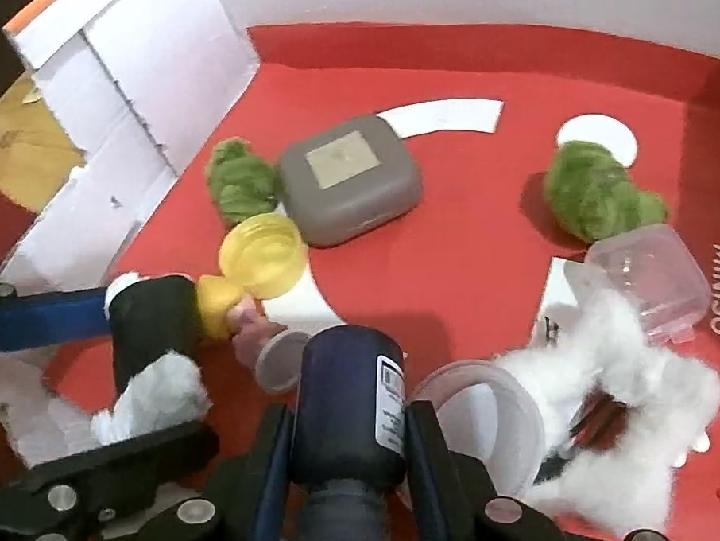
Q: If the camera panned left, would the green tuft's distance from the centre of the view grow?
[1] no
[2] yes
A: 1
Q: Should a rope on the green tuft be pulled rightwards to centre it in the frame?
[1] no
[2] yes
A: 2
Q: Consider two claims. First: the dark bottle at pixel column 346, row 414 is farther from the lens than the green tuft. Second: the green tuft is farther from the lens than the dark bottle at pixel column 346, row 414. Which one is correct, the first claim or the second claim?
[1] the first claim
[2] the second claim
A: 2
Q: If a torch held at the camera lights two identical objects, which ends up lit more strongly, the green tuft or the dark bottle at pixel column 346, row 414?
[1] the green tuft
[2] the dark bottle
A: 2
